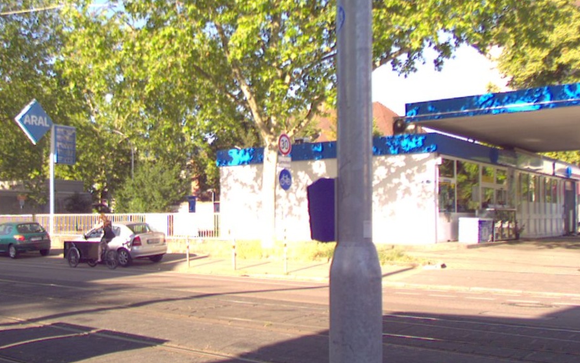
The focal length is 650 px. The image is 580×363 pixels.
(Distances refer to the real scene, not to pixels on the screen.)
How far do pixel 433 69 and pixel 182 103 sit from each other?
8.27m

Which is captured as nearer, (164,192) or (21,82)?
(164,192)

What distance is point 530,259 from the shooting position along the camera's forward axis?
19.7 m

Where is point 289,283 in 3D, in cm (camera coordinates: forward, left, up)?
(1581, 4, -239)

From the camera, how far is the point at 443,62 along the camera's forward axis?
858 inches

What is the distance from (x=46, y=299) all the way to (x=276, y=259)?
10.9 metres

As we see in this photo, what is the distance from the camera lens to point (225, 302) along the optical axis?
10177mm

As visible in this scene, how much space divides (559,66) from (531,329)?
170 ft

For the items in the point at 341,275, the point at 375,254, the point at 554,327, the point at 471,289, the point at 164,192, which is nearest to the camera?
the point at 554,327

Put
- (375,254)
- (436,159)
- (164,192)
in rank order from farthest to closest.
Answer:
(164,192), (436,159), (375,254)

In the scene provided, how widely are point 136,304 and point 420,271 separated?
9.68 m

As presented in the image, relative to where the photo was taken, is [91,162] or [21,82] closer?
[21,82]

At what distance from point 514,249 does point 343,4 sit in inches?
924

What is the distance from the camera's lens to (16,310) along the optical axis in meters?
8.98

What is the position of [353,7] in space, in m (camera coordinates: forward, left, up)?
(2.06, -0.18, 0.51)

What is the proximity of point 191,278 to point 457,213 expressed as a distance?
1293 centimetres

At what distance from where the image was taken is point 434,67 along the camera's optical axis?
71.3 feet

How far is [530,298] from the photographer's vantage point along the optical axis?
13012 millimetres

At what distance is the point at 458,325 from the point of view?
8526 mm

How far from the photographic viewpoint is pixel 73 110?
1240 inches

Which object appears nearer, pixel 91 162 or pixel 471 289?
pixel 471 289

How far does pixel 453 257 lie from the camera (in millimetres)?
20729

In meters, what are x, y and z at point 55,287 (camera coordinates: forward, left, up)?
(12.23, 4.63, -2.05)
